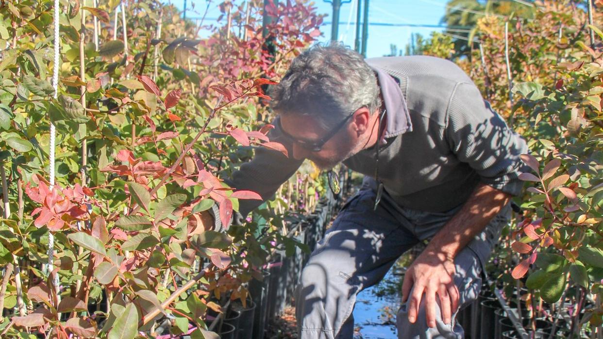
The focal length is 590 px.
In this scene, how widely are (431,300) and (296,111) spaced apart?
70cm

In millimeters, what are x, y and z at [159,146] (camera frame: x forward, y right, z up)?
(1766, -427, 69)

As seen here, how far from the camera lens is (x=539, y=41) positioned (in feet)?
13.0

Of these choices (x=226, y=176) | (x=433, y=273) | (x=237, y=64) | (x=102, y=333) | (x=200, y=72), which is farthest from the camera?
(x=200, y=72)

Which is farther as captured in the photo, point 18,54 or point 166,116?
point 166,116

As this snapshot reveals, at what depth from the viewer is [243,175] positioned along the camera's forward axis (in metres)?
2.02

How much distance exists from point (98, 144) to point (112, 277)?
1.95 feet

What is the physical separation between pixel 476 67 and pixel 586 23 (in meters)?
3.15

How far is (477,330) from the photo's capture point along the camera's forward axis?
291 centimetres

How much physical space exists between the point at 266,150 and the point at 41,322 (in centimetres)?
110

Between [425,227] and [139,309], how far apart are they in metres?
1.38

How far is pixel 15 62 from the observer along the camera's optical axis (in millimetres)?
1380

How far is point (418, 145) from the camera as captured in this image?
205 cm

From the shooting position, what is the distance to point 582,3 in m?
4.80

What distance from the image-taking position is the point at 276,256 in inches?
122

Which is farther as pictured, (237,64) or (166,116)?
(237,64)

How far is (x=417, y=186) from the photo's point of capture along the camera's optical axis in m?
2.18

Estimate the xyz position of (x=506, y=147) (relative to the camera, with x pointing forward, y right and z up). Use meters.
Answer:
(1.98, 0.69, 0.07)

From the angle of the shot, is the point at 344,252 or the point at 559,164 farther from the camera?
the point at 344,252

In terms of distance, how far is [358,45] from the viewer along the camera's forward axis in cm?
1068

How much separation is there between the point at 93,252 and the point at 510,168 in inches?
54.9

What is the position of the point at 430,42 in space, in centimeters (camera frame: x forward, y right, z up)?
(1058, 232, 227)

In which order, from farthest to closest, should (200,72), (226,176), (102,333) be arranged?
(200,72) > (226,176) > (102,333)
